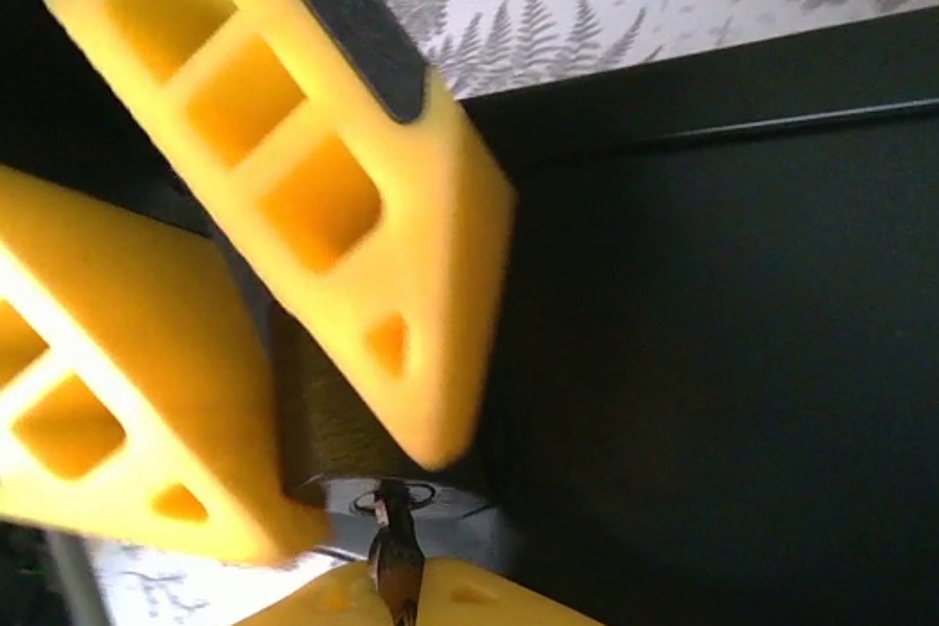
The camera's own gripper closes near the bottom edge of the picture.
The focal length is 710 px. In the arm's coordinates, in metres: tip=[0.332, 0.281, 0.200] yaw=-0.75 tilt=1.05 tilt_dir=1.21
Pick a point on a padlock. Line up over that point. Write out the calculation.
Padlock: pixel (326, 420)
Spot straight below the gripper: (402, 596)
Gap right in the picture ~ 0.005 m, ignoring height (the point only appears left of the landing spot because of the viewpoint)
Gap up in the picture ~ 0.017 m
Picture right, in the arm's axes = (cos(yaw), sin(yaw)) = (cos(-0.75), sin(-0.75)) = (0.732, -0.682)
Picture up, in the arm's axes = (-sin(yaw), cos(yaw)) = (0.682, 0.732)
Move = gap right * picture right + gap up * picture up = 0.005 * (0.732, -0.682) + 0.017 * (0.682, 0.732) = (0.015, 0.009) m
New position = tip + move = (0.332, 0.281) + (0.015, 0.009) = (0.347, 0.290) m
Distance to move = sqrt(0.015**2 + 0.009**2) = 0.017 m
Lined up to begin with (within 0.02 m)? 0.017 < 0.02, so yes
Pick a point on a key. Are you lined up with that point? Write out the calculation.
Key: pixel (393, 554)
Spot straight below the gripper: (402, 596)
Gap right in the picture ~ 0.005 m
Gap up in the picture ~ 0.003 m
Picture right, in the arm's axes = (cos(yaw), sin(yaw)) = (cos(-0.75), sin(-0.75)) = (0.732, -0.682)
Picture up, in the arm's axes = (-sin(yaw), cos(yaw)) = (0.682, 0.732)
Move = gap right * picture right + gap up * picture up = 0.005 * (0.732, -0.682) + 0.003 * (0.682, 0.732) = (0.006, -0.001) m
New position = tip + move = (0.332, 0.281) + (0.006, -0.001) = (0.338, 0.280) m
Distance to move = sqrt(0.006**2 + (-0.001)**2) = 0.006 m
Lined up (within 0.02 m)? 0.006 < 0.02, so yes
